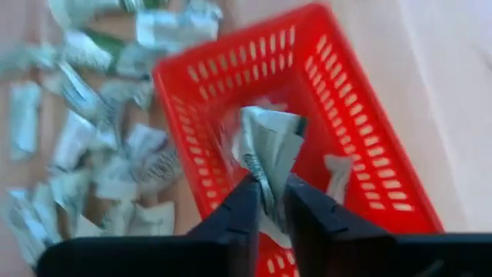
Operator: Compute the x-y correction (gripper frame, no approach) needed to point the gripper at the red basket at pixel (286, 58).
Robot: 17 mm to the right and 47 mm up
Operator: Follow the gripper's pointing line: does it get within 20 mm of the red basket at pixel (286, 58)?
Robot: No
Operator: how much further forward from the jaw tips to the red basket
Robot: Roughly 100 mm
